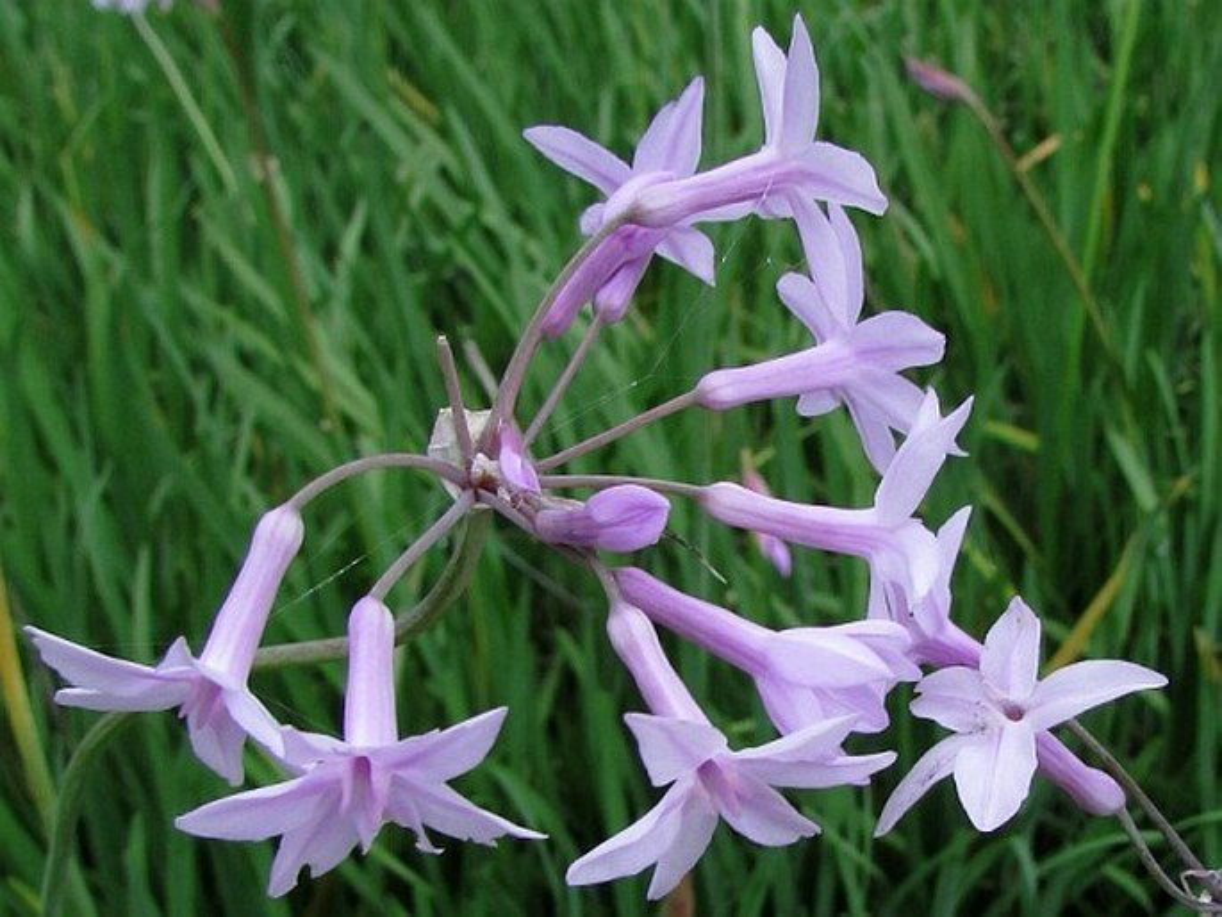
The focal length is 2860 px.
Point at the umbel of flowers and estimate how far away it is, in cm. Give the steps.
Location: (635, 518)
Edges: (181, 821), (966, 402)
Apparent size = √((966 - 181)² + (821 - 402)²) = 890 px
Physical size ≈ 7.1 cm
Distance from the camera = focal length · physical size / apparent size = 2860 · 7.1 / 890 = 22.8 cm
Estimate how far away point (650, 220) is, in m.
0.247
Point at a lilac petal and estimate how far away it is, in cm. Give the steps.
Location: (109, 677)
Edges: (25, 632), (182, 698)
Apparent size = √((182 - 25)² + (698 - 632)²) = 170 px
Physical size ≈ 1.3 cm
Distance from the camera = focal length · physical size / apparent size = 2860 · 1.3 / 170 = 21.9 cm
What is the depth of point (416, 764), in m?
0.212
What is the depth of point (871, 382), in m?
0.247
